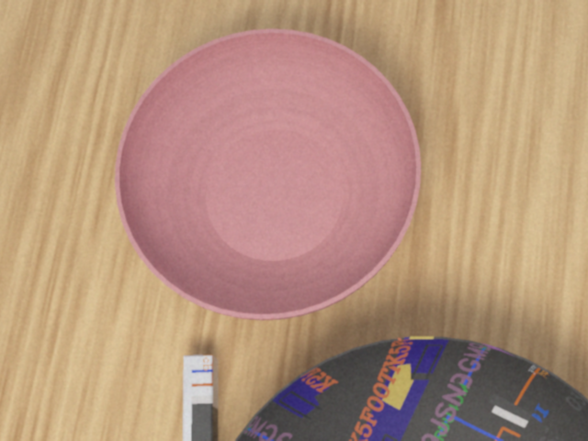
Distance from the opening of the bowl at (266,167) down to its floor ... 4.6 cm
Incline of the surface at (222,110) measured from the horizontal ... 35°
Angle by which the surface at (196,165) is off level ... 29°
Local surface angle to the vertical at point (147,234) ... 32°
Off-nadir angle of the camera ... 17°
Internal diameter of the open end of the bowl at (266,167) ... 16.0 cm
